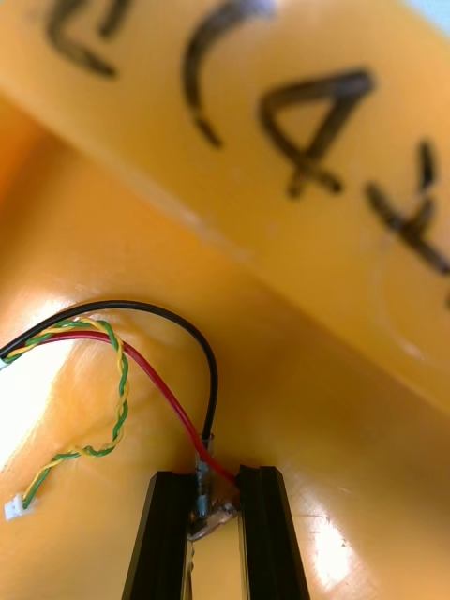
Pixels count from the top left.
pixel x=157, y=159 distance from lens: 8.3 cm
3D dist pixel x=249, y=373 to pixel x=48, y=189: 6.5 cm
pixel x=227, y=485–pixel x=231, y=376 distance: 3.1 cm
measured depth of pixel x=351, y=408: 9.4 cm
